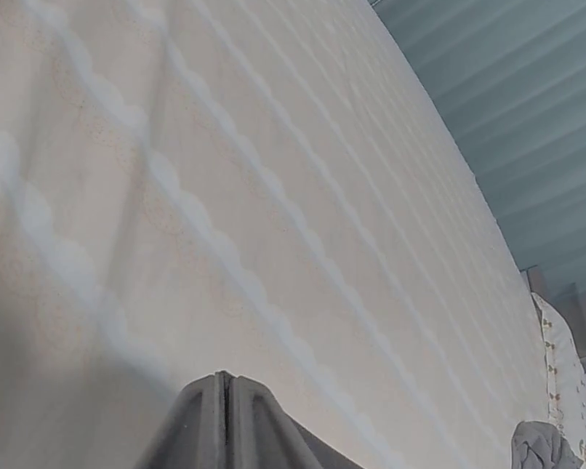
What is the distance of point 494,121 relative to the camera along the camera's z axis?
134.0cm

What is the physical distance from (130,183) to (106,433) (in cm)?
11.5

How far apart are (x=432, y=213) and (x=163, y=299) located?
0.496 m

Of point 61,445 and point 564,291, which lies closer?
point 61,445

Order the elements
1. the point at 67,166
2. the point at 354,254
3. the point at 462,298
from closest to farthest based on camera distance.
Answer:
the point at 67,166 < the point at 354,254 < the point at 462,298

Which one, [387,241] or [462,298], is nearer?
[387,241]

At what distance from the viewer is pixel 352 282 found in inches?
12.46

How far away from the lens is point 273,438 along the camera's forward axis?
77 millimetres

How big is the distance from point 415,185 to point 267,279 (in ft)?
1.274

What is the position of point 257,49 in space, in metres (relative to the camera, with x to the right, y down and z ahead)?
(-0.030, -0.171, 0.324)

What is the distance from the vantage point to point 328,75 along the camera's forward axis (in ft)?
1.456

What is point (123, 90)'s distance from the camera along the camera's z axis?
7.33 inches

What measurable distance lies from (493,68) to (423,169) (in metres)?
0.919

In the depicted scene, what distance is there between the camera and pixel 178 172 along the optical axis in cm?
20.3

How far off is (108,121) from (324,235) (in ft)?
0.616

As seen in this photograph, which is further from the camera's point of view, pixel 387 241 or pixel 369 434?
pixel 387 241

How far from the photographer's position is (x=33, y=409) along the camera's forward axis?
11.2 centimetres

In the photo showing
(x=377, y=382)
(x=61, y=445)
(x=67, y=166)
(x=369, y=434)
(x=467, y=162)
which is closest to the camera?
(x=61, y=445)

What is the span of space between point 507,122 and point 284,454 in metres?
1.565

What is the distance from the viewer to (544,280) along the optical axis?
64.76 inches

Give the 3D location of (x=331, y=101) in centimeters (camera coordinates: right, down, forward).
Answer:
(4.6, -14.9, 41.4)

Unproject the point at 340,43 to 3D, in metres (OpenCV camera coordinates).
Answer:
(0.081, -0.291, 0.542)

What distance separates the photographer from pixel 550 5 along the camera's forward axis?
3.354ft
